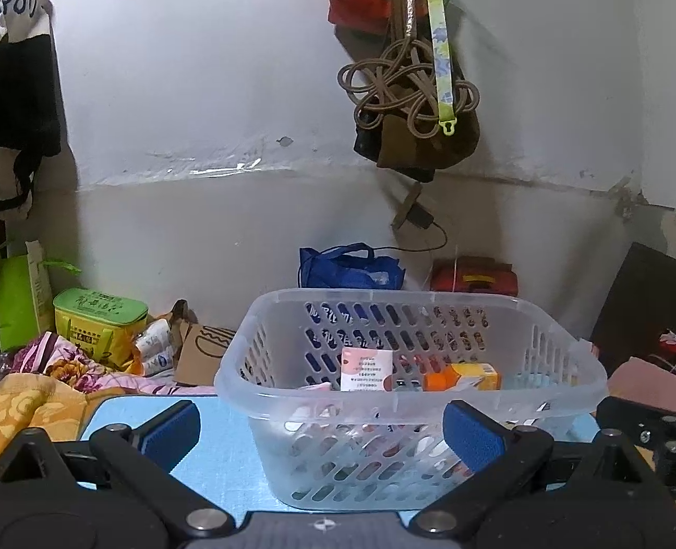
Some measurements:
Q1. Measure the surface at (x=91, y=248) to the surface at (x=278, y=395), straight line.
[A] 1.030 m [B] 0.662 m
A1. [A] 1.030 m

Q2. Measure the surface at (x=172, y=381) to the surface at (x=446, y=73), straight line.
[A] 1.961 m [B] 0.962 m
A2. [B] 0.962 m

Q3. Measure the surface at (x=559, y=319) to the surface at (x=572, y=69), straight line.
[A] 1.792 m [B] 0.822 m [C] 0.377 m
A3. [B] 0.822 m

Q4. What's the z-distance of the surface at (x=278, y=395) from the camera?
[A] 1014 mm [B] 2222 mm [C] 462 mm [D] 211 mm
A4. [D] 211 mm

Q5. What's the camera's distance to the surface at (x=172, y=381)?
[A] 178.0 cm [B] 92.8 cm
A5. [B] 92.8 cm

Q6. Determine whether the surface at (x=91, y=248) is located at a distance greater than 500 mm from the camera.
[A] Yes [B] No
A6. [A] Yes

